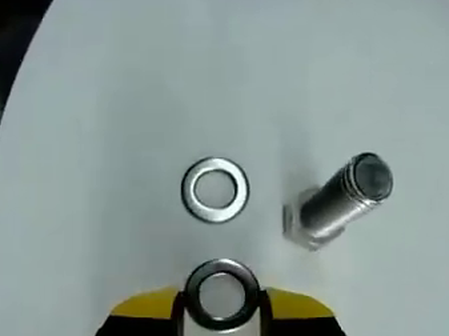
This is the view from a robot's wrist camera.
### 2 cm: is the washer at column 213, row 164 wider than that? Reply YES or NO.
YES.

